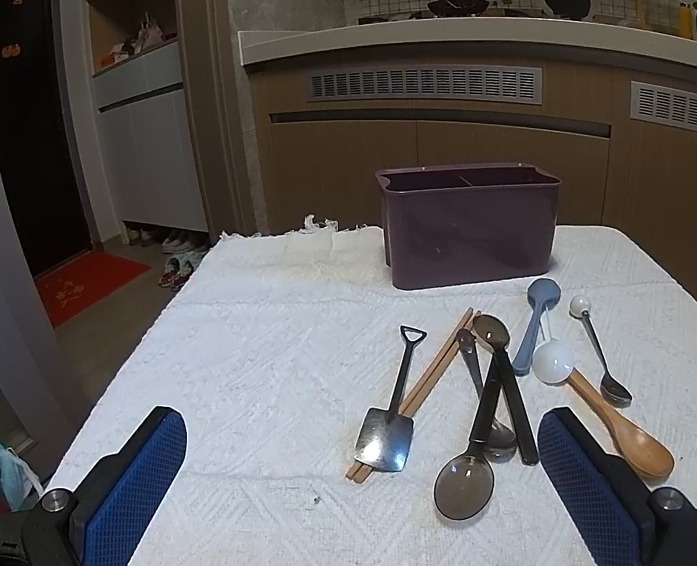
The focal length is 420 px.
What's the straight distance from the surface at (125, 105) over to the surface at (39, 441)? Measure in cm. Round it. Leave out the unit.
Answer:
159
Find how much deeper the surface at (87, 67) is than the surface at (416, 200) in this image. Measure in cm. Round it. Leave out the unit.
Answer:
134
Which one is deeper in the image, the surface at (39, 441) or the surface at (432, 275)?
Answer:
surface at (39, 441)
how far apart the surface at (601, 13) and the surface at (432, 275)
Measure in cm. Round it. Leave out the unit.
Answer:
125
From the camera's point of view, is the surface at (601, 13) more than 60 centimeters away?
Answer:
Yes.
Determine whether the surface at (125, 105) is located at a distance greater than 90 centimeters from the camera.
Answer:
Yes.
